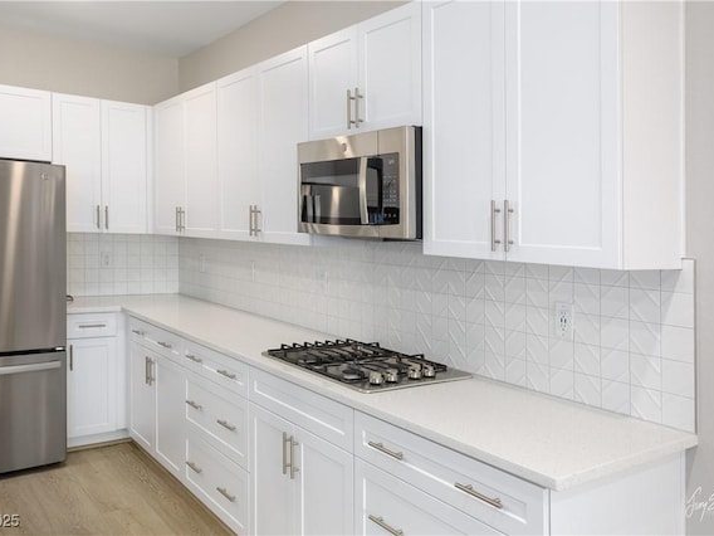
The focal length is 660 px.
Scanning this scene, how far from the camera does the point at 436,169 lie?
2288mm

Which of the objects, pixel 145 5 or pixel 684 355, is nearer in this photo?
pixel 684 355

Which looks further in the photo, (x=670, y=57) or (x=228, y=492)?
(x=228, y=492)

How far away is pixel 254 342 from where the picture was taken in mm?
3232

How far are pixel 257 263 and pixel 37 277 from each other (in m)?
1.28

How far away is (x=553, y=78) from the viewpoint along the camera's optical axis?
1.86 m

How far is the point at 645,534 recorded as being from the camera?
5.98 ft

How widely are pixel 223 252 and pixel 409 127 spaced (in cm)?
257

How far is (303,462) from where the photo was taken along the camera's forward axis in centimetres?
253

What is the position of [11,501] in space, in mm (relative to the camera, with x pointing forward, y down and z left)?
(3527, 1247, 1845)

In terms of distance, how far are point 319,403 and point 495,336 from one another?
27.4 inches

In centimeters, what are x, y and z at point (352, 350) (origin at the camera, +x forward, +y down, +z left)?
(294, 36, 2)

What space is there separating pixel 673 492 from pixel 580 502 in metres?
0.43

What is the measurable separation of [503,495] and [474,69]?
1281 millimetres

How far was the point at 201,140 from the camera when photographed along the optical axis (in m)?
4.08

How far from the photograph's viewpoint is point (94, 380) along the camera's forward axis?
14.2 ft

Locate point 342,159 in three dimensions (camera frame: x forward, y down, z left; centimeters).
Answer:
(267, -44, 6)

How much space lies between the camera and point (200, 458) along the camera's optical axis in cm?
339

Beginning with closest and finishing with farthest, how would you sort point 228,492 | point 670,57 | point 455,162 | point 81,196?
point 670,57 < point 455,162 < point 228,492 < point 81,196

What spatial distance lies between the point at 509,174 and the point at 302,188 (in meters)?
1.19

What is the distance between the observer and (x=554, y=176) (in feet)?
6.16

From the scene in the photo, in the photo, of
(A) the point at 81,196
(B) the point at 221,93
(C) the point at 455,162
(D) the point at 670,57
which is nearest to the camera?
(D) the point at 670,57

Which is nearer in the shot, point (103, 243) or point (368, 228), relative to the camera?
point (368, 228)
